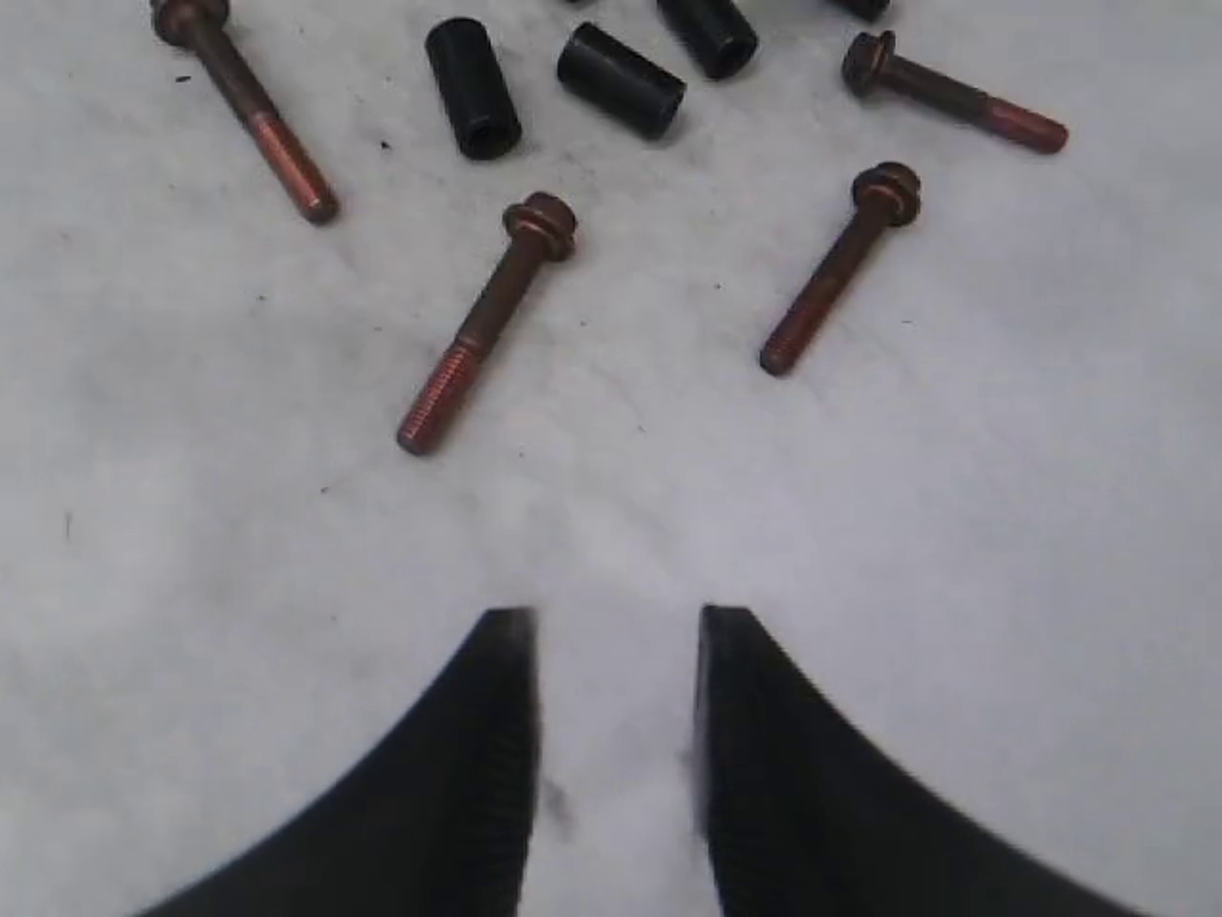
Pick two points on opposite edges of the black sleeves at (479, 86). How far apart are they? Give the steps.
Actual size ≈ 1.8 cm
Endpoints: (442, 99), (504, 78)
Size in pixels = sqrt((504 - 442)^2 + (99 - 78)^2) = 65 px
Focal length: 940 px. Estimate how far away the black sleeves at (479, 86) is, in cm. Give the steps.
Depth = focal length * actual size / size in pixels = 940 * 1.8 / 65 = 26.0 cm
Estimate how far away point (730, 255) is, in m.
0.27
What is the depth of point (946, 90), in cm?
29.5
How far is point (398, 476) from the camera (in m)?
0.22
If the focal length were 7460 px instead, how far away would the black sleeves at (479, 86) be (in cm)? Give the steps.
Depth = focal length * actual size / size in pixels = 7460 * 1.8 / 65 = 206.6 cm
